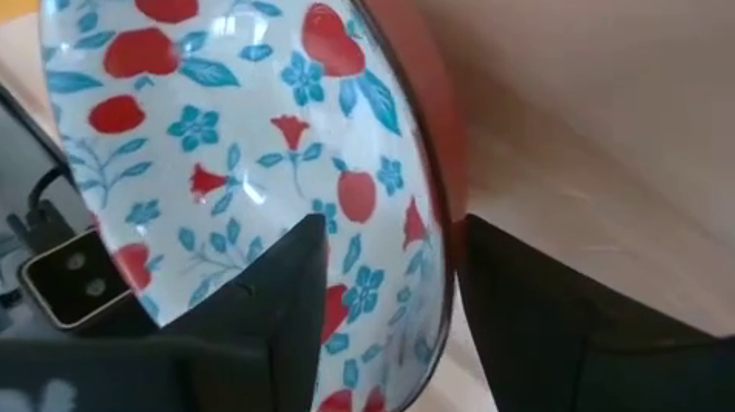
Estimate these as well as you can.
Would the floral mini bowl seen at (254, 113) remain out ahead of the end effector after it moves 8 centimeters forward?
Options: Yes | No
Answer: No
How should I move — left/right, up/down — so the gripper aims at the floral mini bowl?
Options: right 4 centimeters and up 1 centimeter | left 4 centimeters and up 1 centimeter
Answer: left 4 centimeters and up 1 centimeter
